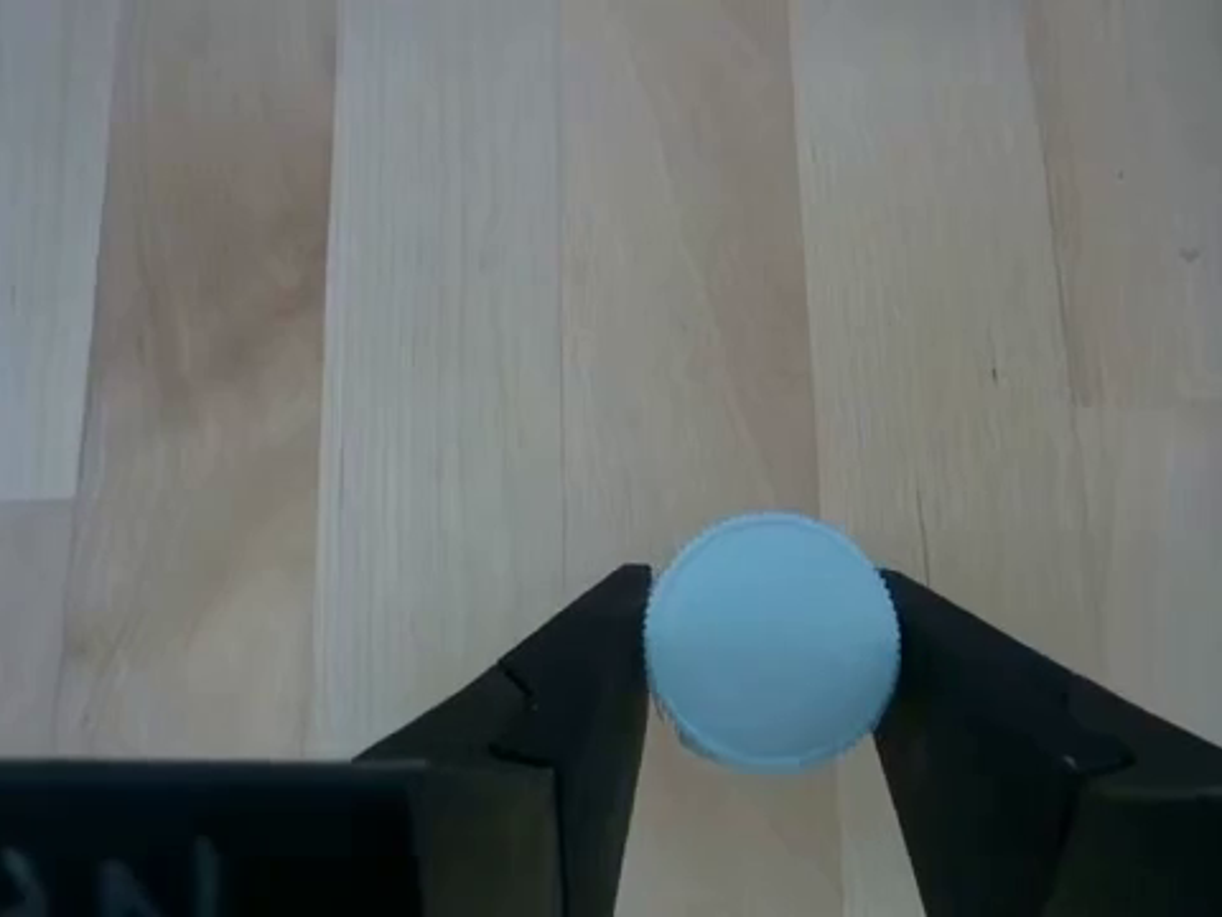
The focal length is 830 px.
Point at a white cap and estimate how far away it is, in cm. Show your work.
Location: (770, 635)
Edge pixels: (772, 513), (772, 767)
Span in pixels = 767 − 513 = 254 px
Physical span ≈ 2.8 cm
Depth = focal length × physical span ÷ span in pixels = 830 × 2.8 ÷ 254 = 9.1 cm
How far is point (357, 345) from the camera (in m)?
0.16
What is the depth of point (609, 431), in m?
0.15
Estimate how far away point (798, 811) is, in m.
0.14
